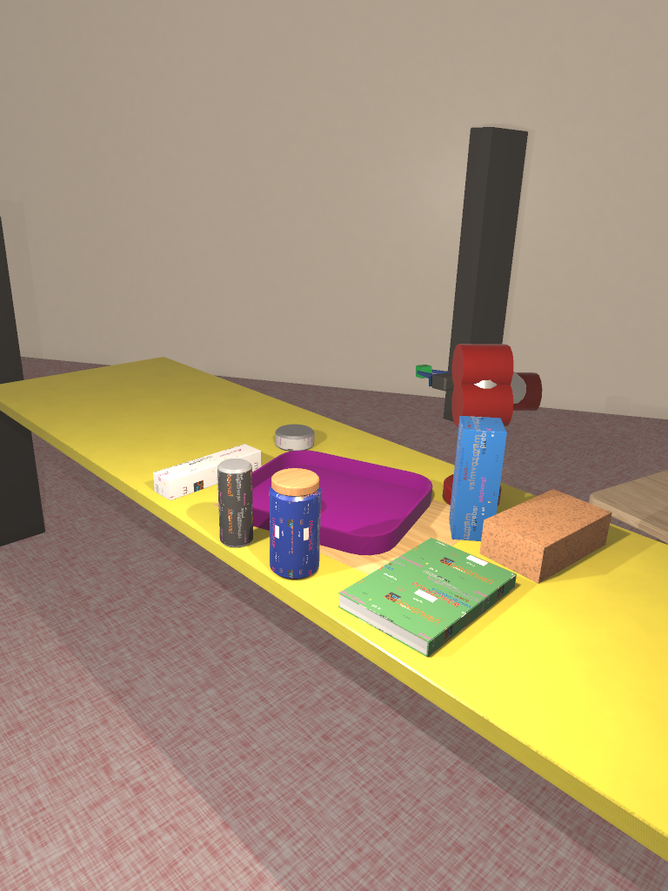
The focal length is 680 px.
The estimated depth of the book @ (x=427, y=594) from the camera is 0.93 m.
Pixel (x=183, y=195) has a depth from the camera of 4.27 m.
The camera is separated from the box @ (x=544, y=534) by 1.02 m.
